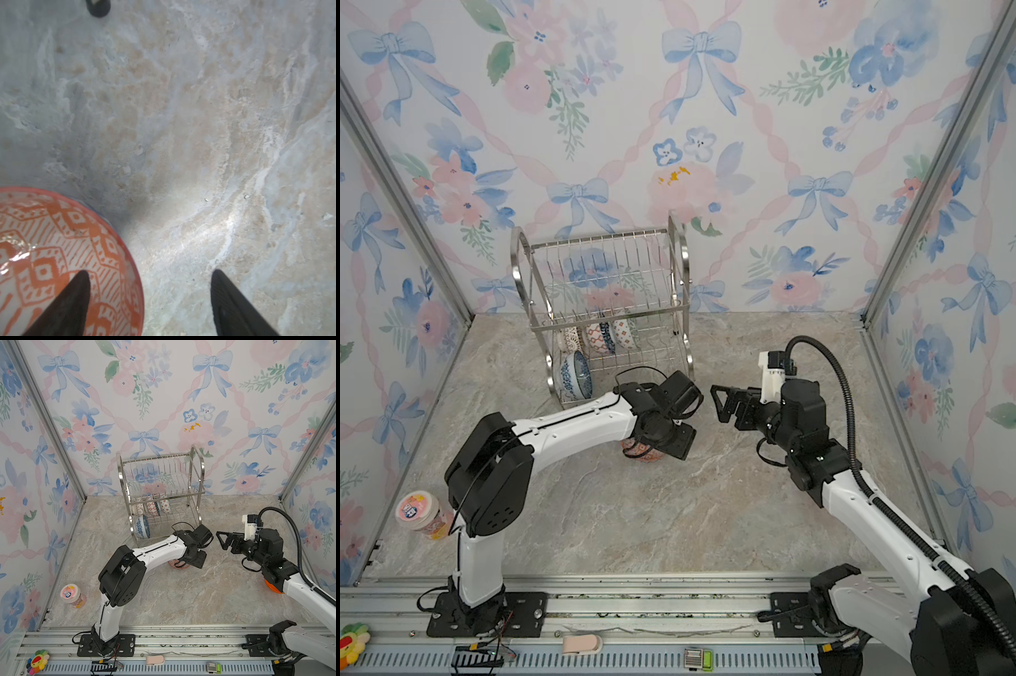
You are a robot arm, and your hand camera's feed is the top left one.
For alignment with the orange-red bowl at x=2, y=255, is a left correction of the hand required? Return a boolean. true
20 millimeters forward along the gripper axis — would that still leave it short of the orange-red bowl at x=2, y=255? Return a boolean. true
